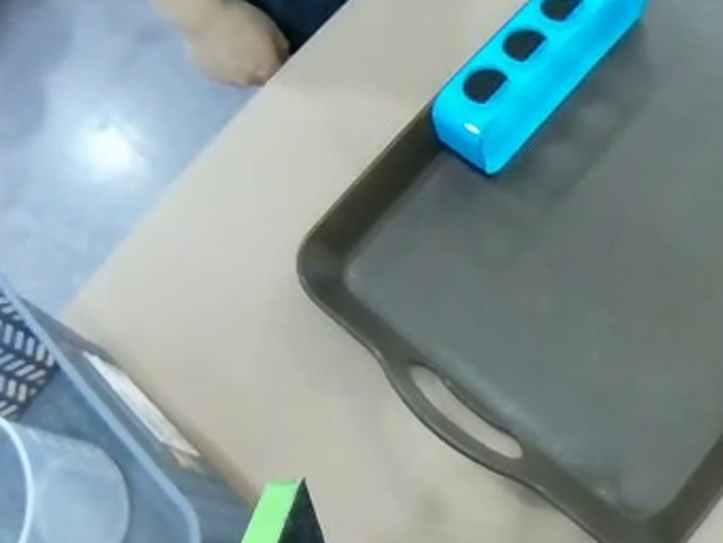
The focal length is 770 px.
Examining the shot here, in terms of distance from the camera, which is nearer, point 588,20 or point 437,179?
point 588,20

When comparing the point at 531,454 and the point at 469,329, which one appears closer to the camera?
the point at 531,454

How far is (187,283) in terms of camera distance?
0.522 m

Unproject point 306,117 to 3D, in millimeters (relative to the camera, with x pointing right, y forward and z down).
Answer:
(-41, 543, -109)

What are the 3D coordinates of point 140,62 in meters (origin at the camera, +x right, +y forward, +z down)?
(-0.546, 1.787, -0.504)

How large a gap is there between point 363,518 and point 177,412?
0.468 ft

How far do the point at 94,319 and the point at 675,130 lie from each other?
0.421 m

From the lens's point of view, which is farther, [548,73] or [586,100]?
[586,100]

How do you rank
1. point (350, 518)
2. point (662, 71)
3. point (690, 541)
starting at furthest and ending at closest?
point (662, 71) > point (350, 518) > point (690, 541)

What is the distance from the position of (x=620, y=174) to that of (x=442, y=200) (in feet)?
0.380

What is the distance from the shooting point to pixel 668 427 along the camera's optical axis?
411 mm

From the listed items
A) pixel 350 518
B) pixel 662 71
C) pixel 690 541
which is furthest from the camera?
pixel 662 71

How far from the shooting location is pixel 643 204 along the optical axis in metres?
0.457

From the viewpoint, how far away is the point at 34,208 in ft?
5.683

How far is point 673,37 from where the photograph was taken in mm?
490

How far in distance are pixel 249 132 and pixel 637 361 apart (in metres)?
0.313

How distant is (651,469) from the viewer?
40.6 centimetres

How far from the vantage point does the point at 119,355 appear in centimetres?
51.8

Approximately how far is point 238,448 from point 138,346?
4.11 inches

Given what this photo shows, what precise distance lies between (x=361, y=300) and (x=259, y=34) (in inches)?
12.20

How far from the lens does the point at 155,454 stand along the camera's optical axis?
371 mm

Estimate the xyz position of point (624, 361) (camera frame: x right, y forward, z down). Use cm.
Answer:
(15.3, 43.0, 5.3)

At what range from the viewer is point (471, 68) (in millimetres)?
451
